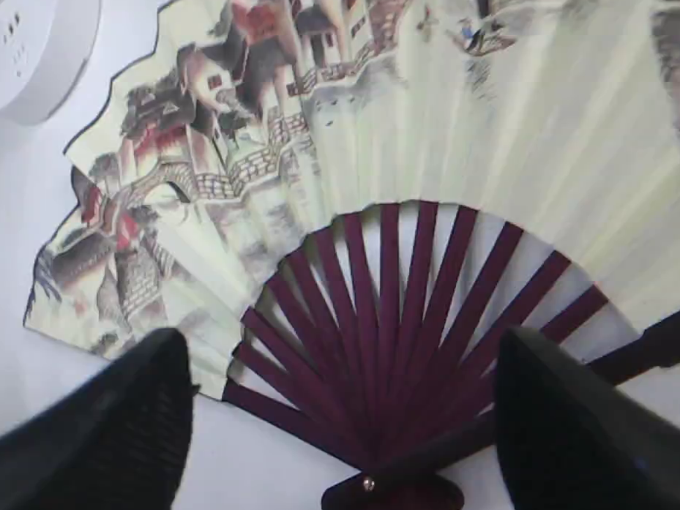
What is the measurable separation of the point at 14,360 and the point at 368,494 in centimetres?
32.7

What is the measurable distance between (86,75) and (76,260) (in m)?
0.132

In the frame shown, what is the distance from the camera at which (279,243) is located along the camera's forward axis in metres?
0.319

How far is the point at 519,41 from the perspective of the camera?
0.251 meters

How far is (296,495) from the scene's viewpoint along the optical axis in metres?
0.306

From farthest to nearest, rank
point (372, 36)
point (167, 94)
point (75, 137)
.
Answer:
point (75, 137), point (167, 94), point (372, 36)

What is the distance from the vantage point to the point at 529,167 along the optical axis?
9.57 inches

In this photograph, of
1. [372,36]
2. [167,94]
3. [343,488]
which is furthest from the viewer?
[167,94]

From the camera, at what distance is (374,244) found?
0.285 metres

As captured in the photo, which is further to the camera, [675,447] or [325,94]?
[325,94]

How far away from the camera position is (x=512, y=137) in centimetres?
24.9

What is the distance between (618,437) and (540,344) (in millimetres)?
29

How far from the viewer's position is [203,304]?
35.2 centimetres

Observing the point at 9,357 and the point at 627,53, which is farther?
the point at 9,357

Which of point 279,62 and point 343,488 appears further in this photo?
point 279,62

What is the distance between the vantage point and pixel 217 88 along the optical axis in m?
0.365

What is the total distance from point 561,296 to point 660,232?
0.039m

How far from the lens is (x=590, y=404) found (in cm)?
8.7

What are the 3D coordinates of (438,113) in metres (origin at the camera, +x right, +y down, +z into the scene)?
(0.041, -0.059, 0.270)

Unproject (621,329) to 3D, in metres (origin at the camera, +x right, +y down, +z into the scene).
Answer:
(0.093, 0.024, 0.222)

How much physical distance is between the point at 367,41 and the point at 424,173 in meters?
0.074

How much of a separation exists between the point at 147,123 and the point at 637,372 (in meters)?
0.310

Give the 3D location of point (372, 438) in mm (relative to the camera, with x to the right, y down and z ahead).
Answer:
(13, 72, 266)
